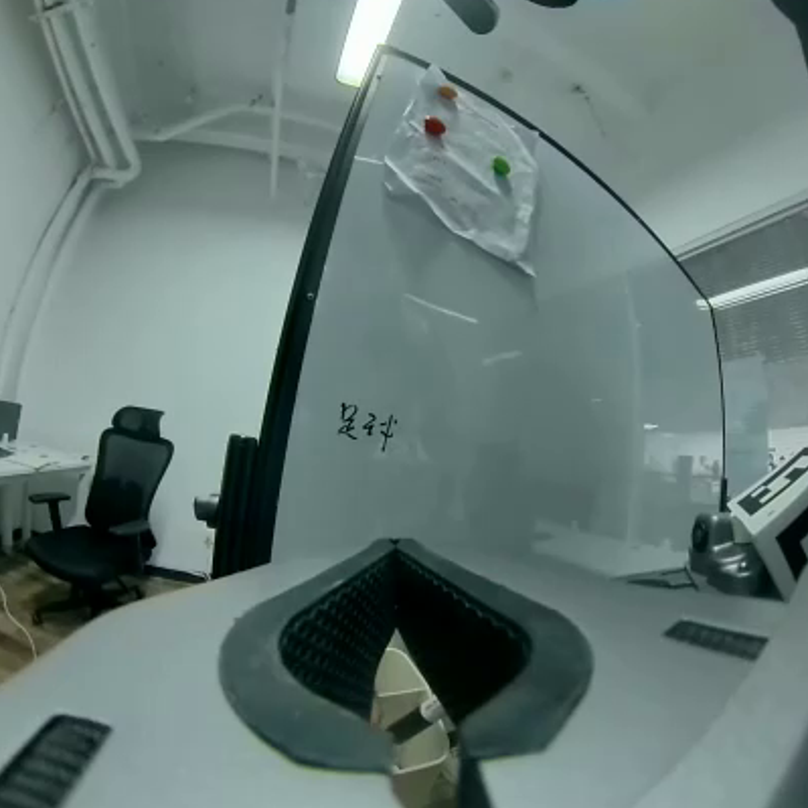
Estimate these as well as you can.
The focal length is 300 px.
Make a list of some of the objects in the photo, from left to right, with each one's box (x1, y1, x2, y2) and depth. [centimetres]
whiteboard: [271, 55, 723, 577], 27.3 cm
white crumpled paper: [385, 67, 539, 275], 32.7 cm

